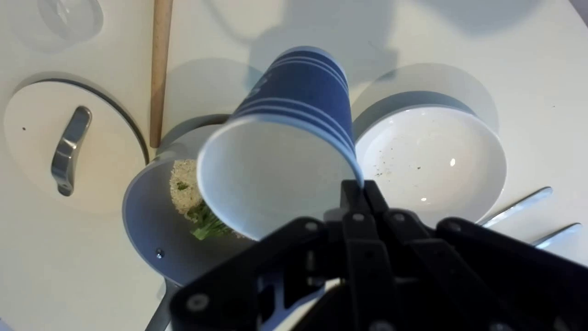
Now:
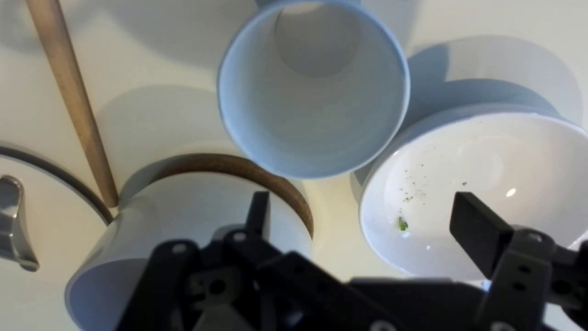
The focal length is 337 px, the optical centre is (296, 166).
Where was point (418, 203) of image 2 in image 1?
[385, 179]
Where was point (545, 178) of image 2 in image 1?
[472, 169]
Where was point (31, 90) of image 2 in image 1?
[127, 45]
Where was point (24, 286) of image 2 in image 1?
[46, 214]
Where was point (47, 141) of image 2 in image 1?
[122, 86]
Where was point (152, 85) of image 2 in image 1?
[216, 57]
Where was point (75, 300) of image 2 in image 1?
[131, 194]
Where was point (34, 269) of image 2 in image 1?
[68, 194]
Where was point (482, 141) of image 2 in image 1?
[433, 136]
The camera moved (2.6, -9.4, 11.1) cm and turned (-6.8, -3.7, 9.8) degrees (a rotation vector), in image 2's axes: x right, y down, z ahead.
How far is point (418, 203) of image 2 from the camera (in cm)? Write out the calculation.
In image 1: (385, 179)
Lens distortion: small
Corrected for the turn = (385, 179) rotated by (6.8, 3.7, -9.8) degrees = (407, 121)
Disparity in y = 121 - 203 = -82 px
Pixels from centre = 121 - 166 = -45 px
Depth = (focal length * move down - pixels from centre * move ahead) / disparity = (337 * (-9.4) - (-45) * 11.1) / (-82) = (-3167.8 - (-499.5)) / (-82) = -2668.3 / (-82) = 32.5 cm
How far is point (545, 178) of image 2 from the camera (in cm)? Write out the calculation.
In image 1: (472, 169)
Lens distortion: small
Corrected for the turn = (472, 169) rotated by (6.8, 3.7, -9.8) degrees = (497, 95)
Disparity in y = 95 - 178 = -83 px
Pixels from centre = 95 - 166 = -71 px
Depth = (focal length * move down - pixels from centre * move ahead) / disparity = (337 * (-9.4) - (-71) * 11.1) / (-83) = (-3167.8 - (-788.1)) / (-83) = -2379.7 / (-83) = 28.7 cm
